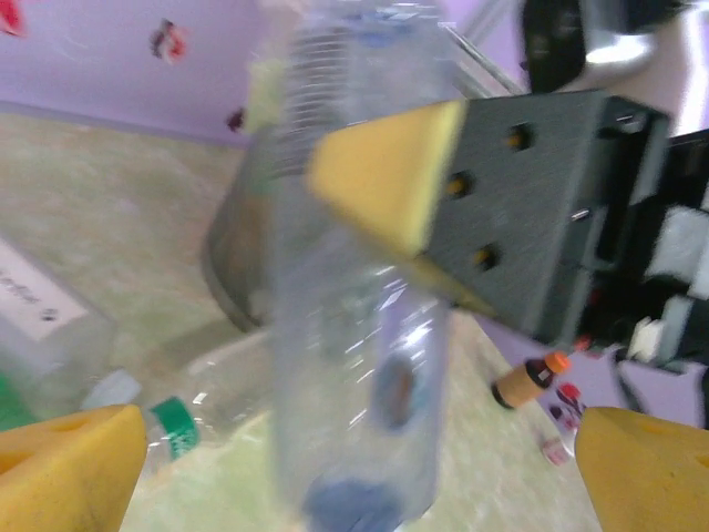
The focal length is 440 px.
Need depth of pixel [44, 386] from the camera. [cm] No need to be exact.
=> 23 cm
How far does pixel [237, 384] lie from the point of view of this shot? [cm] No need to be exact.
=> 30 cm
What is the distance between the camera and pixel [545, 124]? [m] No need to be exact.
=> 0.10 m
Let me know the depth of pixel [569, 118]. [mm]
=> 97 mm
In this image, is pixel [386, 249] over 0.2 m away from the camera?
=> No
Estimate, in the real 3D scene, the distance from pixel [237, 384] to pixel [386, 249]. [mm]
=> 224 mm
